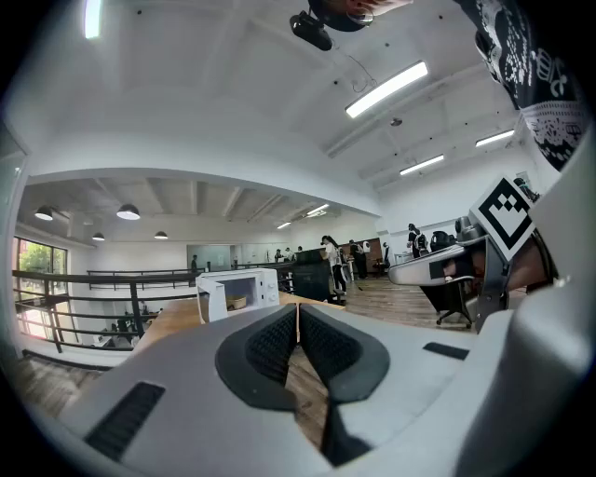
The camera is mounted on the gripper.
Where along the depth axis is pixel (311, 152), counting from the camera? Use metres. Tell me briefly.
It's about 2.85 m away.

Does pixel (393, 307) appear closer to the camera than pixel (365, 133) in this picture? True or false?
true

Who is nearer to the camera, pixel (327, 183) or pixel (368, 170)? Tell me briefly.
Pixel (327, 183), by the look of it.

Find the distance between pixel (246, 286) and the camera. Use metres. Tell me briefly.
Estimated at 0.83 m.

